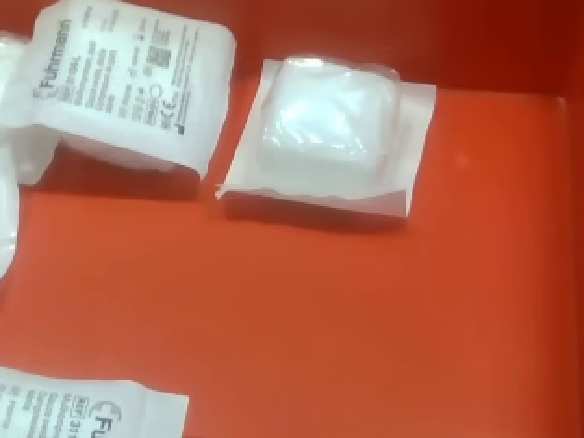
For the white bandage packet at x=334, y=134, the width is 2.7 in.
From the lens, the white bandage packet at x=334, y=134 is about 16.6 in away.
